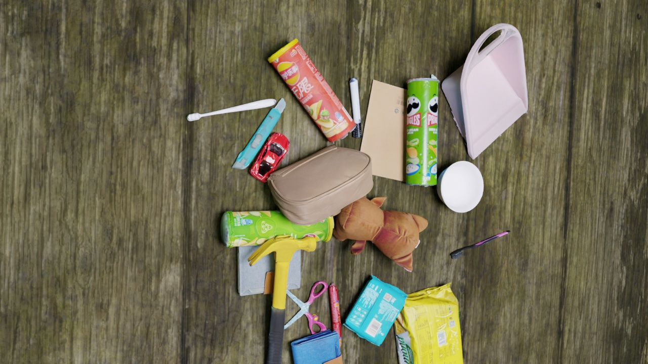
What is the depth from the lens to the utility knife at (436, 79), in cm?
108.3
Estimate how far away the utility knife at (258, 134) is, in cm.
93.7
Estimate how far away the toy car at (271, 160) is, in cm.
93.9
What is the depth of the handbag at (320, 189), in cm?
91.9
